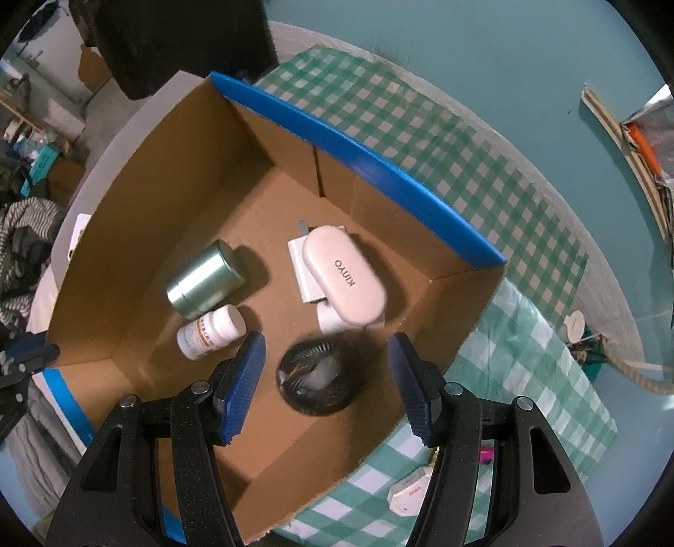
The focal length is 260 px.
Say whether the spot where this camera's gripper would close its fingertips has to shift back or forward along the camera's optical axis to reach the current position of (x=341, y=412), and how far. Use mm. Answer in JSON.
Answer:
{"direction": "forward", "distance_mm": 45}

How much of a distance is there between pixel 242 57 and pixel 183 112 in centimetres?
96.8

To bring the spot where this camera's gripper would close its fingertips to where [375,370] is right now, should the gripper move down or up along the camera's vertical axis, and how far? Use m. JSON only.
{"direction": "down", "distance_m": 0.037}

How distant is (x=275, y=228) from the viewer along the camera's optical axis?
9.04 inches

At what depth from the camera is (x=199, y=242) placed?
232 mm

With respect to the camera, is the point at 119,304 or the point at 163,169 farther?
the point at 119,304

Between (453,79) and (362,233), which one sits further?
(453,79)

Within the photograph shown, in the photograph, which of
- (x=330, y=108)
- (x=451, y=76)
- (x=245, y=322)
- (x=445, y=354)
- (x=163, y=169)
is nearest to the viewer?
(x=445, y=354)

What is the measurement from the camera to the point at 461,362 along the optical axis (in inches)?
8.16

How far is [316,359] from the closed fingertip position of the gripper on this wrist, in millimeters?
56

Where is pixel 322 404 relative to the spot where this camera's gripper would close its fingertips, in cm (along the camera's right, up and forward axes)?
(-0.3, -6.0, 4.2)

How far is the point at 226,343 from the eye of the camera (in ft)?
0.654

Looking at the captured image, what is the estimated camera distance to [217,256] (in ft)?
0.607

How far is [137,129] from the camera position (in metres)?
0.262

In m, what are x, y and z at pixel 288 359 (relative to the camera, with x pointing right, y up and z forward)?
(-0.028, -0.065, 0.188)

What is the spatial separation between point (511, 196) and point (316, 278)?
2.189ft

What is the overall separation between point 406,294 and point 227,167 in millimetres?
206

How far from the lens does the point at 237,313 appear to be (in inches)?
8.25

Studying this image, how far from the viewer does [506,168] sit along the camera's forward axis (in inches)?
21.62

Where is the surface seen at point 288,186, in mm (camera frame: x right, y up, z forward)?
(-35, 81, 234)

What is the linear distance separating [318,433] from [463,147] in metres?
0.703

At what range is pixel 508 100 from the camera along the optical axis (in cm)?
40.9

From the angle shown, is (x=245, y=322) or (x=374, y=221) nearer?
(x=374, y=221)

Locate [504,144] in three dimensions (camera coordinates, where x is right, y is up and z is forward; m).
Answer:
(0.493, 0.354, 0.527)

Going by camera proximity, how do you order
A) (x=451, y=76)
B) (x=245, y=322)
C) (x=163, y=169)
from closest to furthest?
(x=163, y=169) → (x=245, y=322) → (x=451, y=76)

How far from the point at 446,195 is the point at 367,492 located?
0.605 m

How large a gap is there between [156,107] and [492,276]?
0.443 m
